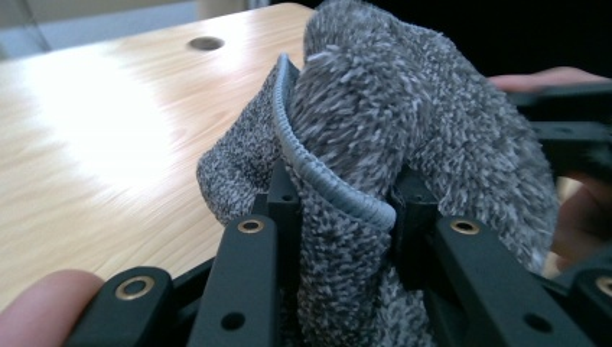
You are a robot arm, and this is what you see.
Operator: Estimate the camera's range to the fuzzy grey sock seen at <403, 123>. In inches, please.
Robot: 3.3 in
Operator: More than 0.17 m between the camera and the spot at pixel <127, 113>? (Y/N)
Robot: Y
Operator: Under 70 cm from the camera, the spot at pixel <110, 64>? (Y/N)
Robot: Y
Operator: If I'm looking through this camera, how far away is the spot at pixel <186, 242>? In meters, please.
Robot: 0.214 m
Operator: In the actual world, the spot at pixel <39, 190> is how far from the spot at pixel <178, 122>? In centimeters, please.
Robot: 12.3 cm
